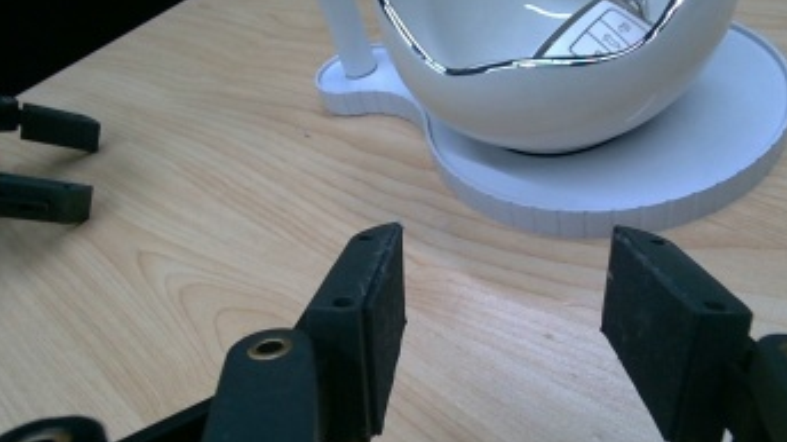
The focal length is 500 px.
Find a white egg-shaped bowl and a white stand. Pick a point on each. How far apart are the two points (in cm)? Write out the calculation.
White egg-shaped bowl: pixel (472, 24), depth ~ 23.6 cm
White stand: pixel (653, 179), depth ~ 19.2 cm
Difference across the image ~ 10.6 cm
Depth difference = 23.6 - 19.2 = 4.4 cm
Total distance = sqrt(difference across the image**2 + depth difference**2) = sqrt(10.6**2 + 4.4**2) = 11.5 cm
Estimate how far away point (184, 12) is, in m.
0.488
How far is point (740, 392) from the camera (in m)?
0.072
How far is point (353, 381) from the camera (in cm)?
7.7
